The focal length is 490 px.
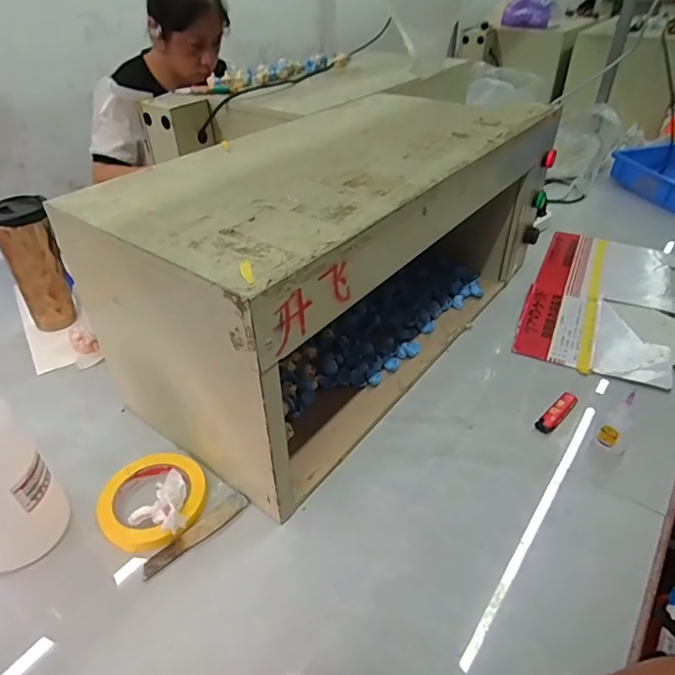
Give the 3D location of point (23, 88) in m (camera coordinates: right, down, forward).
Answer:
(-1.148, -0.911, 1.776)

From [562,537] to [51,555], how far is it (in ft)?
1.64

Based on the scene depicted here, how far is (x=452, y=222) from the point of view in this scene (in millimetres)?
556

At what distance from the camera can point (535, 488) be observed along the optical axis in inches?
20.17

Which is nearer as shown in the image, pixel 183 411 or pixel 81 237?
pixel 81 237

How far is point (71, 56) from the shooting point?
1.87m

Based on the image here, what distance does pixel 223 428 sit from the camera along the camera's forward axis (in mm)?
475

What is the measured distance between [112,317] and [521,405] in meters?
0.50

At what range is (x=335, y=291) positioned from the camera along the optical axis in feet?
1.38

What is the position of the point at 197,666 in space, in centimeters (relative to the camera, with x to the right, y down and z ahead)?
(-11.8, 27.8, 41.1)

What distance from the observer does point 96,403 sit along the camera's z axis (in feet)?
2.12

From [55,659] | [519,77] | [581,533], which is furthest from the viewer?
[519,77]

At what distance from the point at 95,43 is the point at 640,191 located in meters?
2.00

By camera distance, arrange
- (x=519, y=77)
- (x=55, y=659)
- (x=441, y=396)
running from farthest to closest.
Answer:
(x=519, y=77) > (x=441, y=396) > (x=55, y=659)

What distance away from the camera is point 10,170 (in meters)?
1.83

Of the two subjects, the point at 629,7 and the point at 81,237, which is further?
the point at 629,7

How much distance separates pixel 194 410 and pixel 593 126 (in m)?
1.16

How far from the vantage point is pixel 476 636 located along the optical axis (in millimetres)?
412

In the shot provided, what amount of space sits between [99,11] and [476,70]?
151.0 cm

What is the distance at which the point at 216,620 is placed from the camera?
439 millimetres

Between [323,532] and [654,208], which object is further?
[654,208]

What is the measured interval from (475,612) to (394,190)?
1.298ft

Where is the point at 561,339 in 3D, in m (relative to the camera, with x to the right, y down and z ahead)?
(0.331, 0.003, 0.719)
